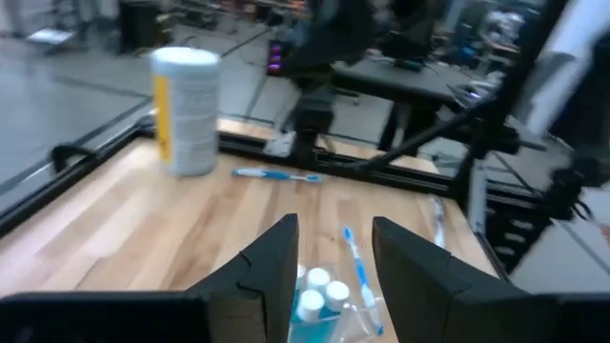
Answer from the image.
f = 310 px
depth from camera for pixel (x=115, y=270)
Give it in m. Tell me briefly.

The depth of pixel (x=115, y=270) is 0.390m.

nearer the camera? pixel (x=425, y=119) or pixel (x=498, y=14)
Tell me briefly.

Out of pixel (x=425, y=119) and pixel (x=498, y=14), closest to the camera is pixel (x=425, y=119).

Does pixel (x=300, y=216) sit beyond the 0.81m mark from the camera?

no

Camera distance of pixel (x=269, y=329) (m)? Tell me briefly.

Pixel (x=269, y=329) sits 0.065m from the camera.

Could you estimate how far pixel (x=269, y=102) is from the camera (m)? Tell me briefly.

Seen from the camera, pixel (x=269, y=102) lies at a depth of 3.354m.

